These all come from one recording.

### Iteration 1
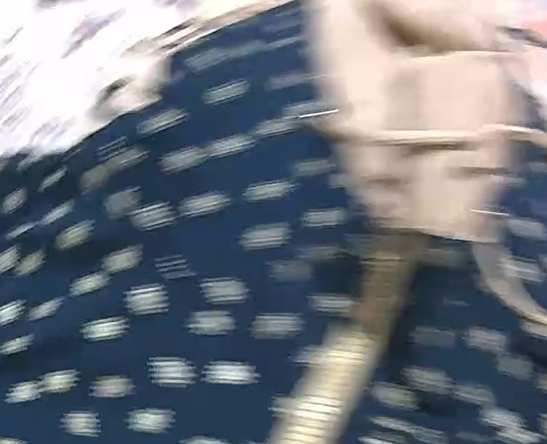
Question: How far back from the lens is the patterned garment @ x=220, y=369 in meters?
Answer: 0.202 m.

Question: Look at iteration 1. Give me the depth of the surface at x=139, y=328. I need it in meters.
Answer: 0.210 m.

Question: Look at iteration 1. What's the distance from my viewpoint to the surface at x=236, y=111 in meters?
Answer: 0.247 m.


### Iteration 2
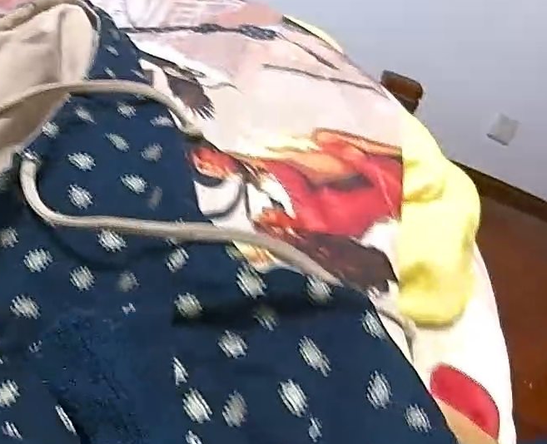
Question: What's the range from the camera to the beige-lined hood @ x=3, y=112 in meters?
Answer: 0.229 m.

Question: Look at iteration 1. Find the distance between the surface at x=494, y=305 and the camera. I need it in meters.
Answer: 0.219 m.

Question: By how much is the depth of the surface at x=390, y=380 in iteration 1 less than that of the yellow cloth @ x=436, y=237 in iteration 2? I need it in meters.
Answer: 0.153 m.

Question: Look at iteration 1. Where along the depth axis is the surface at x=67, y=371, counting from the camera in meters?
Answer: 0.197 m.

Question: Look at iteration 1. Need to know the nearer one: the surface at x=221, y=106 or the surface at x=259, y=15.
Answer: The surface at x=221, y=106.

